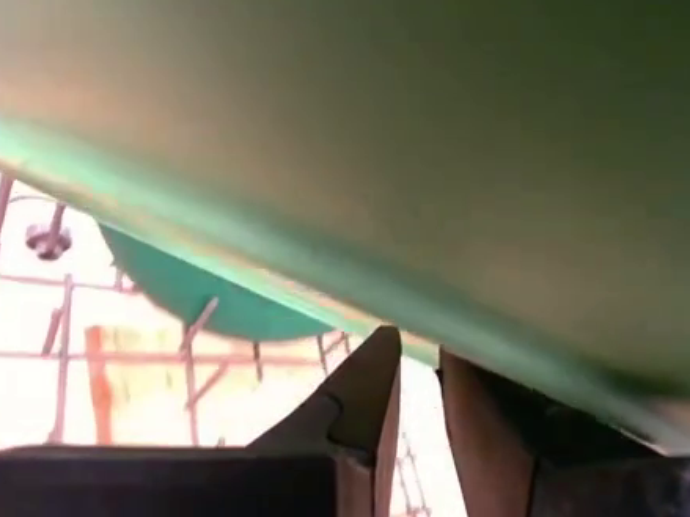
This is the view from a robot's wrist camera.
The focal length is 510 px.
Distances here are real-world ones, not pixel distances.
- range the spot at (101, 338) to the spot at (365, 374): 30.7 centimeters
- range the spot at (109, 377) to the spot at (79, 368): 1.8 centimeters
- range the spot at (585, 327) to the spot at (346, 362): 3.8 centimeters
